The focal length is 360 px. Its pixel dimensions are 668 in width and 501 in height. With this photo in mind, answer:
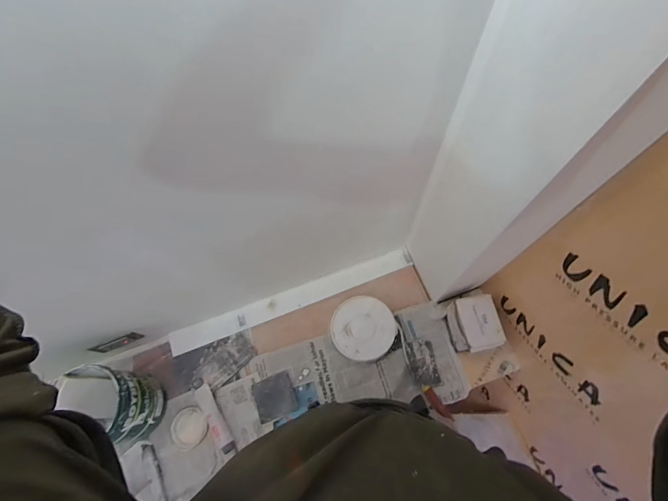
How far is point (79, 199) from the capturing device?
563 mm

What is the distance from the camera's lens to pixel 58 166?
505mm

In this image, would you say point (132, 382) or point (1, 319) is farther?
point (132, 382)

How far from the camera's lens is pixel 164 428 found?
3.036ft

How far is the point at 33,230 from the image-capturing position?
1.665 ft

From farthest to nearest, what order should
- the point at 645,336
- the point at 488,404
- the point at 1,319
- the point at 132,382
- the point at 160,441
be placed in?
the point at 488,404 → the point at 160,441 → the point at 132,382 → the point at 645,336 → the point at 1,319

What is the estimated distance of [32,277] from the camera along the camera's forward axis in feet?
1.800

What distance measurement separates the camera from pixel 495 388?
4.162 feet

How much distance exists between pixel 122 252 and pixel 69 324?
0.172m

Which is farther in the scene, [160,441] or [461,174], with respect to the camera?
[160,441]

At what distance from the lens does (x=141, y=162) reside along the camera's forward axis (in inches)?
25.50

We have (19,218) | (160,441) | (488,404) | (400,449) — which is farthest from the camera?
(488,404)

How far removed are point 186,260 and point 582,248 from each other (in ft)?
2.615

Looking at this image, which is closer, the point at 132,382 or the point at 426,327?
the point at 132,382

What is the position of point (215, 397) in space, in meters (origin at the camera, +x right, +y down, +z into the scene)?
(-0.304, 0.378, 0.931)

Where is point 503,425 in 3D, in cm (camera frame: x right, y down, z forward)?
(56.7, 58.6, 121.0)

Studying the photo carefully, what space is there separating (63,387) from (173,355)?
262 mm

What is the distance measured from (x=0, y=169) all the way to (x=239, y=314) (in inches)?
26.01

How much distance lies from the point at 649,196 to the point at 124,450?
1.165 metres

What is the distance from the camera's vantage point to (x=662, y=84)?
302mm

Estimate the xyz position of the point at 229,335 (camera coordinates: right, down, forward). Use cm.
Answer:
(-29.0, 23.6, 100.3)

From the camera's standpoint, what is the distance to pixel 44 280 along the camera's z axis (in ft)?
1.881

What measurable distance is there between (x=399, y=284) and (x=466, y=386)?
0.322m
